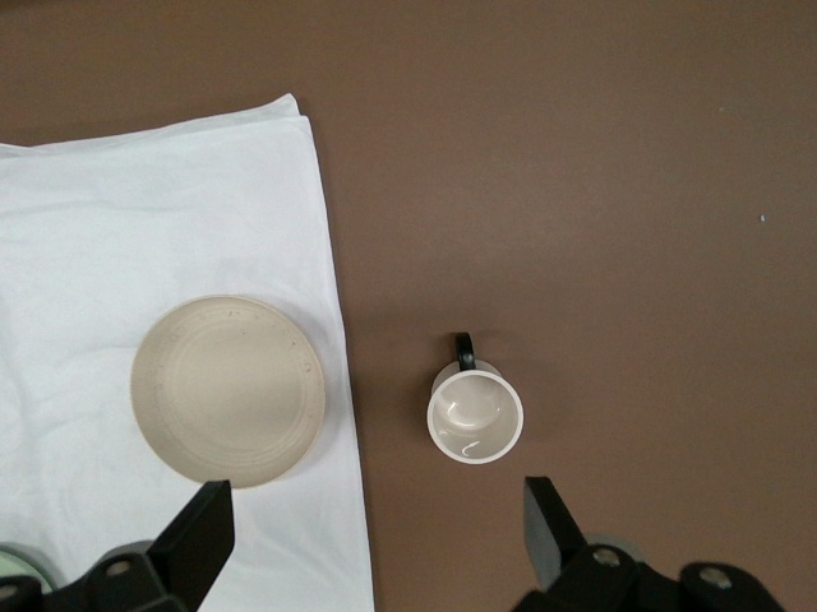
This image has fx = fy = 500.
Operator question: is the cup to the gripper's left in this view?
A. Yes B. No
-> B
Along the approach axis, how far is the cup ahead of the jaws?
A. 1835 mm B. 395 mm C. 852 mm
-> B
